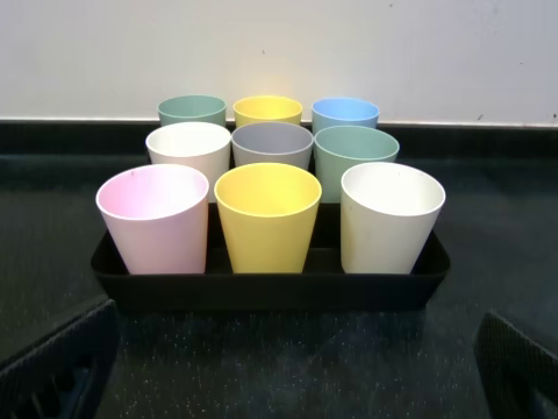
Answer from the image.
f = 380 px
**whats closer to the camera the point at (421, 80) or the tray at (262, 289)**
the tray at (262, 289)

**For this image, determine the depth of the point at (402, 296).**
27 cm

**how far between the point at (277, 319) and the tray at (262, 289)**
3 cm

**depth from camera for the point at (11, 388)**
6 cm

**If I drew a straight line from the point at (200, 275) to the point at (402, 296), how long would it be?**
14 cm

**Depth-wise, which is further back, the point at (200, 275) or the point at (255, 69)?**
the point at (255, 69)

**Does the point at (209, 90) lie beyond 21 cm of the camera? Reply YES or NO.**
YES

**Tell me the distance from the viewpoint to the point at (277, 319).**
28 cm

